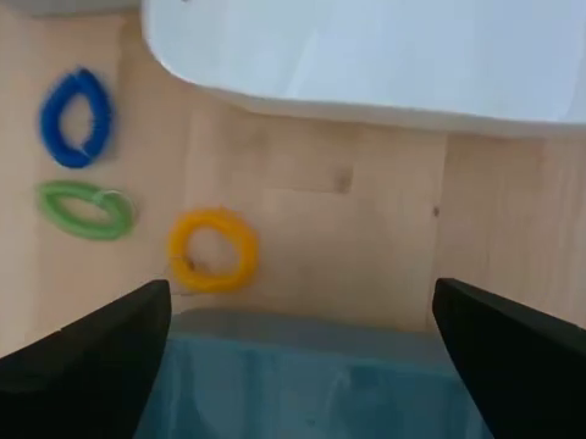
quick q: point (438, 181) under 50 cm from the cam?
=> yes
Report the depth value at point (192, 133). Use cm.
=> 21.7
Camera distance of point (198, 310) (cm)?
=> 21.2
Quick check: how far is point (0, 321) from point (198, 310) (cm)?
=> 12.6
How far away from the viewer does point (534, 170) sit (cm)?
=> 20.1
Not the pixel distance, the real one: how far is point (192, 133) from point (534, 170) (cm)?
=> 17.6
